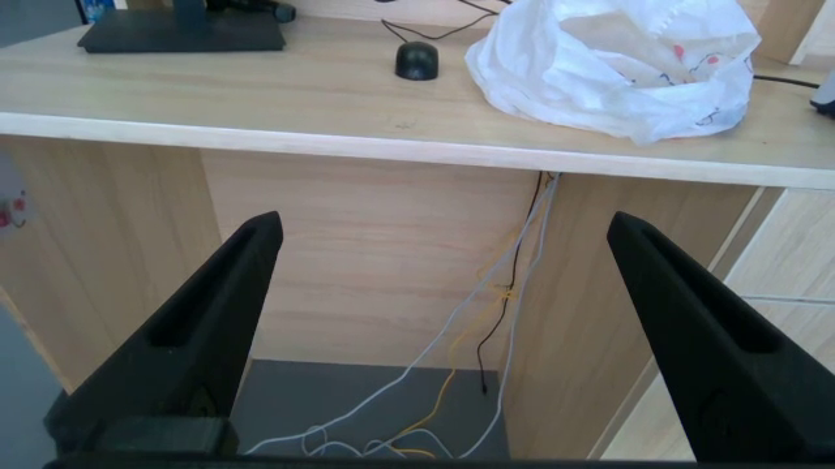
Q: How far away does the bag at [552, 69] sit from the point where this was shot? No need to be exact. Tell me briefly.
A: Roughly 33 centimeters.
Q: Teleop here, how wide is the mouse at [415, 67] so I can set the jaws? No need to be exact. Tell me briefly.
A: 5 centimeters
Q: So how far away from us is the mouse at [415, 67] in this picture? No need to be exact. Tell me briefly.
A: 49 centimeters from the camera.
